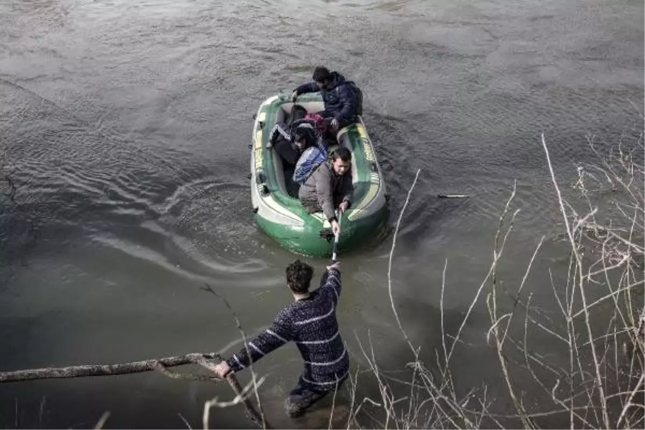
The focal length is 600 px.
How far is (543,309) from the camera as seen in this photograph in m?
6.70

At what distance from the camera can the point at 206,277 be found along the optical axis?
7.06 m

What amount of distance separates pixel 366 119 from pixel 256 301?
5034mm

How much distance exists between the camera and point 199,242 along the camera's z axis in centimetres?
759

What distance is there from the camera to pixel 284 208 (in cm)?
699

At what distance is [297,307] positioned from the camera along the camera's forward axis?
4.37 m

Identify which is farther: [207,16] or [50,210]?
[207,16]

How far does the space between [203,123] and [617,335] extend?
23.9ft

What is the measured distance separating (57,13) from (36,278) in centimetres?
1072

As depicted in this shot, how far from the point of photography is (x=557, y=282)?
7.12 m

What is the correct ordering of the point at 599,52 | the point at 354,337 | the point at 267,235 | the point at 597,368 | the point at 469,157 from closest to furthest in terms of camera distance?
the point at 597,368 → the point at 354,337 → the point at 267,235 → the point at 469,157 → the point at 599,52

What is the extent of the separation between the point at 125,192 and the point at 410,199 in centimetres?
401

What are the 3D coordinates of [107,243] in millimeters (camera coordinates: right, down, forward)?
(-2686, 359, 7480)

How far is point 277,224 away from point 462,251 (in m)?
2.40

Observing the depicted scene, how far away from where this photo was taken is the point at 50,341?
20.2 feet

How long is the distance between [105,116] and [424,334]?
709cm

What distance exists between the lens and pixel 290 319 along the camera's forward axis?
14.3 ft

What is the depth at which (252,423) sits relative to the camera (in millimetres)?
5371

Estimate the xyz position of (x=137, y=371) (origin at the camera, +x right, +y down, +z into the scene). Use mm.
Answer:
(-1193, 1012, 3873)

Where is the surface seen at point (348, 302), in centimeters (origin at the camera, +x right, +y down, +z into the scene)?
(29, 100, 688)

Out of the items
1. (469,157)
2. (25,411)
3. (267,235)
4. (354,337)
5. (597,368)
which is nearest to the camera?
(597,368)

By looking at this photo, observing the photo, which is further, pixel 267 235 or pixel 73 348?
pixel 267 235

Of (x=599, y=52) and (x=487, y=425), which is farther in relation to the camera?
(x=599, y=52)
